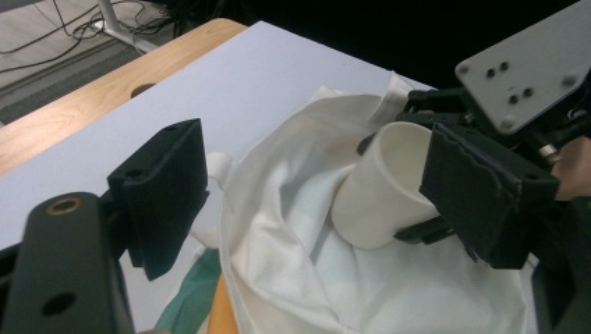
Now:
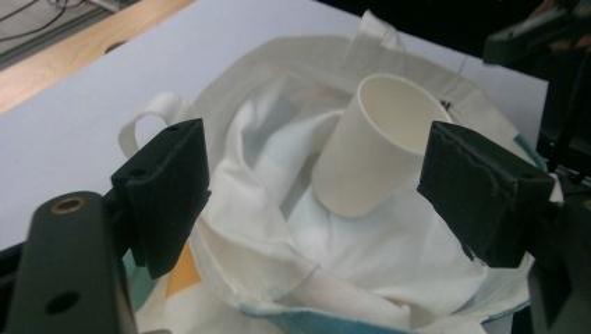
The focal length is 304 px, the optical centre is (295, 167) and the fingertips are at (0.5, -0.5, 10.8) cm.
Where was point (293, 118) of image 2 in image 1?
[321, 169]
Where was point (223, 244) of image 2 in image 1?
[265, 307]
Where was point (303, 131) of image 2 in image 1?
[329, 182]
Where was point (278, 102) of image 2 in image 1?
[309, 154]
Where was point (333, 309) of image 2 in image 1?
out of view
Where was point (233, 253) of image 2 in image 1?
[276, 320]
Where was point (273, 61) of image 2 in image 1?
[311, 117]
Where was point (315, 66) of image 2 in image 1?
[345, 121]
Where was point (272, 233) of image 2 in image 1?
[307, 290]
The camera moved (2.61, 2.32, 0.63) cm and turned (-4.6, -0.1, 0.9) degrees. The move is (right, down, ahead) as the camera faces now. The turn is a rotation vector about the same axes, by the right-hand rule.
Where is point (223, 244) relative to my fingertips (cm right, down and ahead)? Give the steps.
Same point in image 1: (265, 307)
Lens distortion: small
With the camera's turn undone = (265, 307) rotated by (4.6, 0.1, -0.9) degrees = (268, 279)
Shift in x = 268 - 223 = 45 px
Pixels from centre = 268 - 295 = -27 px
Depth = (focal length · move right - pixels from centre · move ahead) / shift = (304 · 2.61 - (-27) · 0.63) / 45 = (793.44 - (-17.01)) / 45 = 810.45 / 45 = 18.0 cm
Right of the camera = (x - centre x) · depth / focal length = (223 - 295) · 18.0 / 304 = -4.3 cm
Down from the camera = (y - centre y) · depth / focal length = (244 - 167) · 18.0 / 304 = 4.6 cm
Offset = (right, down, depth) - fingertips = (-4.3, 4.6, 18.0) - (0.5, -0.5, 10.8) = (-4.8, 5.1, 7.2) cm
Would closing now pinch that exact spot? no
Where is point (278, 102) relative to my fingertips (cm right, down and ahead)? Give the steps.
Same point in image 1: (309, 154)
Lens distortion: small
With the camera's turn undone = (309, 154) rotated by (4.6, 0.1, -0.9) degrees = (309, 129)
Shift in x = 309 - 278 = 31 px
Pixels from centre = 309 - 295 = 14 px
Depth = (focal length · move right - pixels from centre · move ahead) / shift = (304 · 2.61 - 14 · 0.63) / 31 = (793.44 - 8.82) / 31 = 784.62 / 31 = 25.3 cm
Right of the camera = (x - centre x) · depth / focal length = (278 - 295) · 25.3 / 304 = -1.4 cm
Down from the camera = (y - centre y) · depth / focal length = (102 - 167) · 25.3 / 304 = -5.4 cm
Offset = (right, down, depth) - fingertips = (-1.4, -5.4, 25.3) - (0.5, -0.5, 10.8) = (-1.9, -4.9, 14.5) cm
Would closing now pinch that exact spot? no
